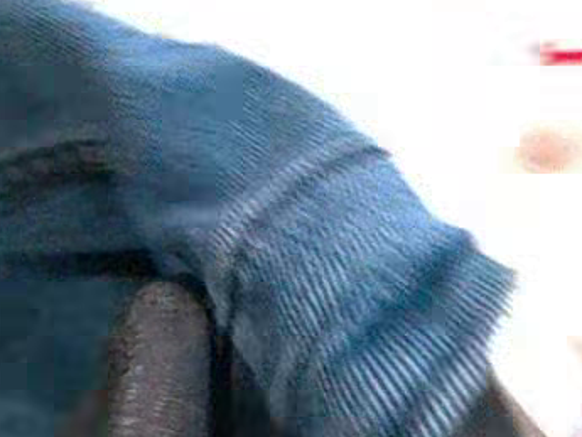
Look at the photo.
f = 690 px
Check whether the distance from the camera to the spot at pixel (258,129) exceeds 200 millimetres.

No

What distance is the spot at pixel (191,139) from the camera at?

91 millimetres

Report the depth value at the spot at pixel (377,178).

84 millimetres

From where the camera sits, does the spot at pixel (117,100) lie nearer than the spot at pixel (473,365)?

No

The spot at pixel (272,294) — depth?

75 millimetres

